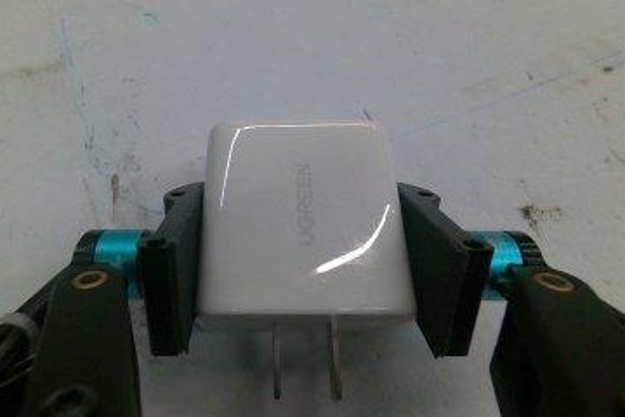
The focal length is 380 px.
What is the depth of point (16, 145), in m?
0.12
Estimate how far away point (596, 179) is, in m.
0.12
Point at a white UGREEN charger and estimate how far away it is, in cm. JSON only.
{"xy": [306, 264], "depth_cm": 7.0}
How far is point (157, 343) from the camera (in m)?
0.07
